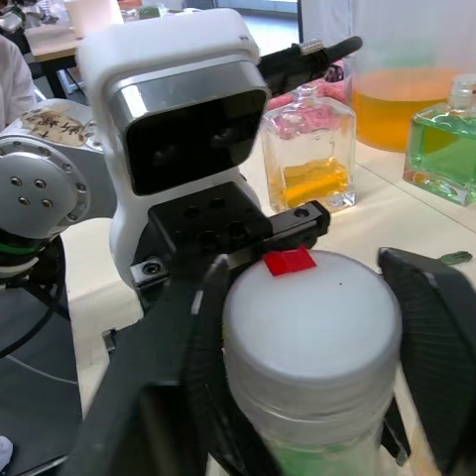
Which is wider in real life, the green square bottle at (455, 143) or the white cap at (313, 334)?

the green square bottle

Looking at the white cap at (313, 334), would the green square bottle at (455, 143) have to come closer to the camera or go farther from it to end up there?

closer

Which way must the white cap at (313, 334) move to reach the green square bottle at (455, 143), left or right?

right

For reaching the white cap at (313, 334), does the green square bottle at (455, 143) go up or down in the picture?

down

